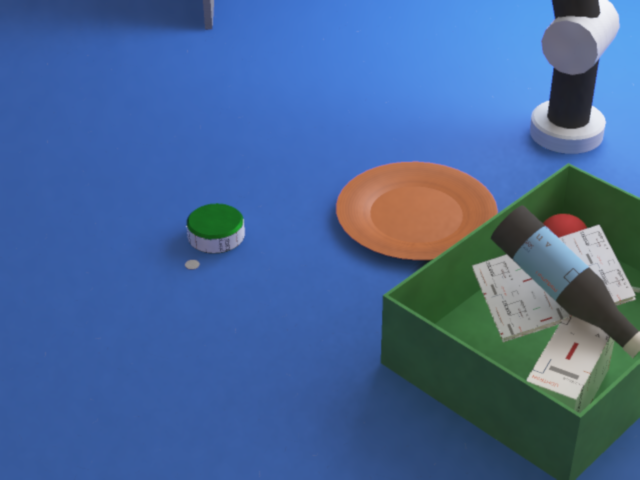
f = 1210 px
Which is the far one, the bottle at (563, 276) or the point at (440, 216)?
point at (440, 216)
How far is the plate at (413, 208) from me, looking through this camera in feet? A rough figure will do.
6
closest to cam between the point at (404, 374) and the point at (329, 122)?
point at (404, 374)
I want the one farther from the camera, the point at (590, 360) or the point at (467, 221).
point at (467, 221)
